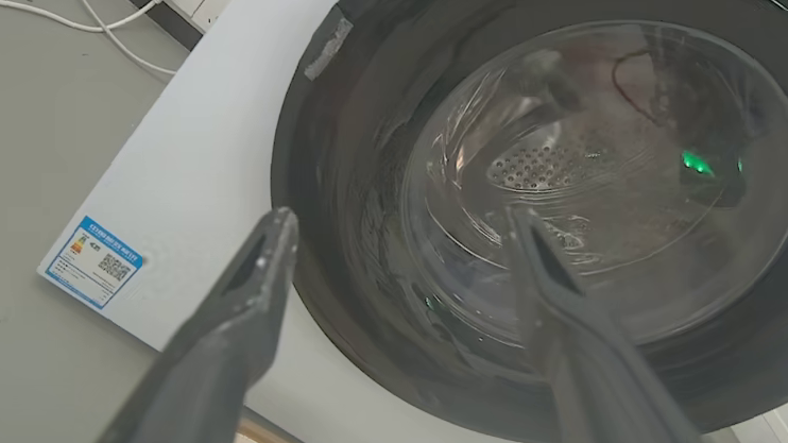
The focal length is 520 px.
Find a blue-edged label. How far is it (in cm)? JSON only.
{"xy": [96, 262], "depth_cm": 52.5}
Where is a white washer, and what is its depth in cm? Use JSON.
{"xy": [181, 197], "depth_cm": 46.6}
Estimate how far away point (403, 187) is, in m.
0.435
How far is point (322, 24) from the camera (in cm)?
34.4
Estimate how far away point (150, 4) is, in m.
0.996
